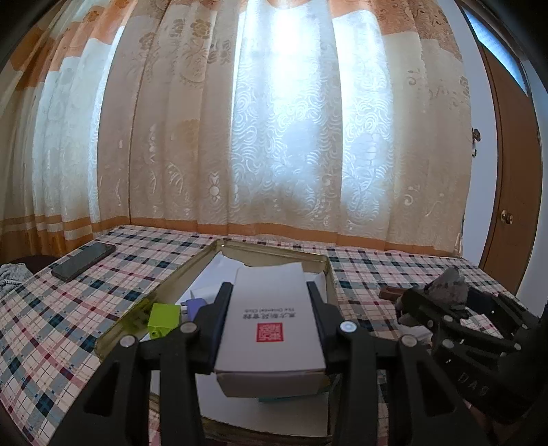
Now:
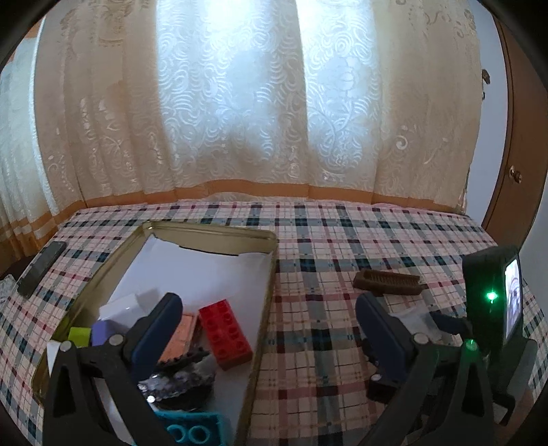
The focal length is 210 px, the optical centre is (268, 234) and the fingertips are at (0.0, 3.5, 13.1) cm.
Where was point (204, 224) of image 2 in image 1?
[268, 247]
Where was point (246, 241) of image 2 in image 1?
[302, 263]
